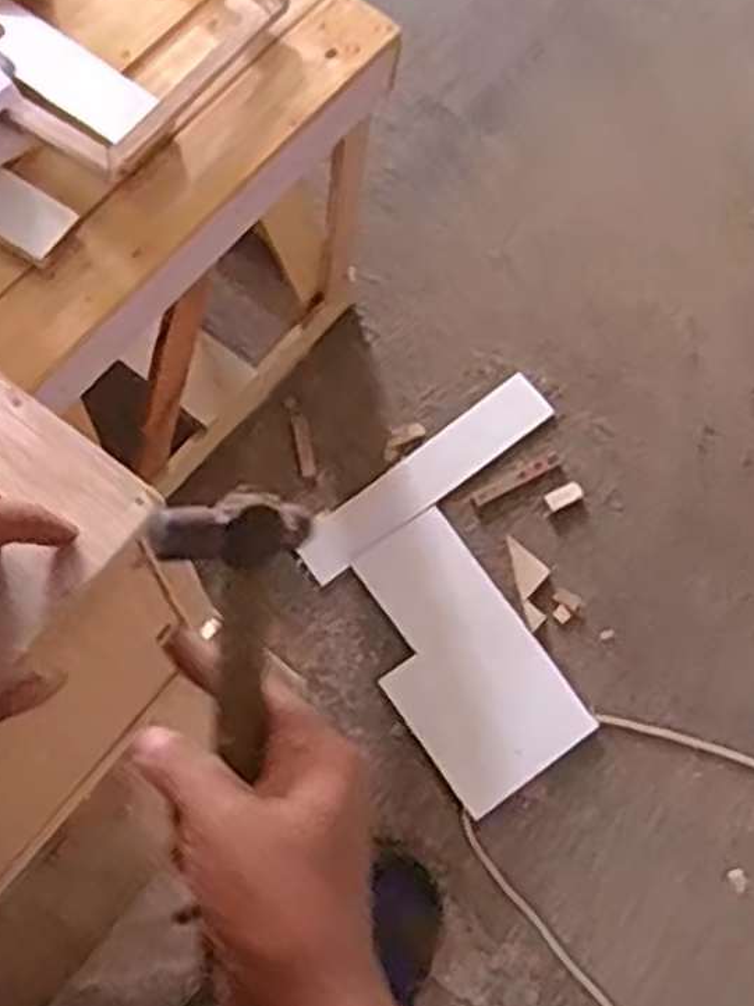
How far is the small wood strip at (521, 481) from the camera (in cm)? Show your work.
Endpoints: (470, 503), (558, 457)
Actual size ≈ 15.7 cm
Apparent size = √((558 − 470)² + (503 − 457)²) = 99 px
Focal length ≈ 1000 px
Depth = focal length × actual size ÷ apparent size = 1000 × 15.7 ÷ 99 = 158.6 cm
